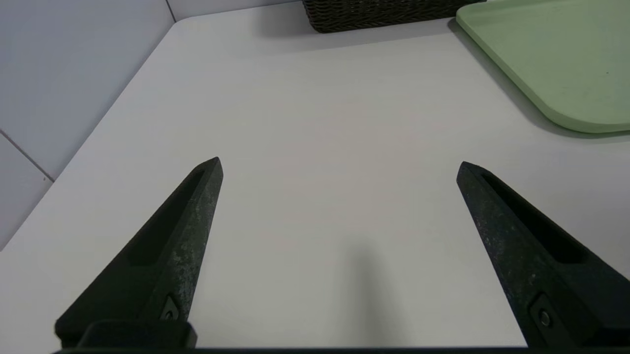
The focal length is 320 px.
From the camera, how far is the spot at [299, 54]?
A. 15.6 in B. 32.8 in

A

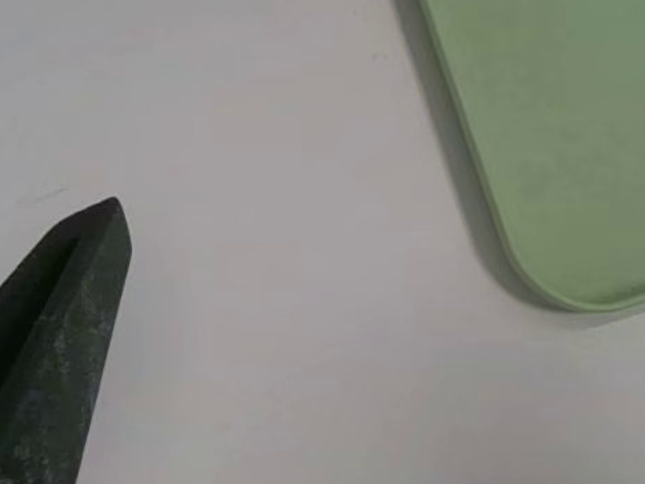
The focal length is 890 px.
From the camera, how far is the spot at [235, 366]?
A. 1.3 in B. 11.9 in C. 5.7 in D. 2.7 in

B

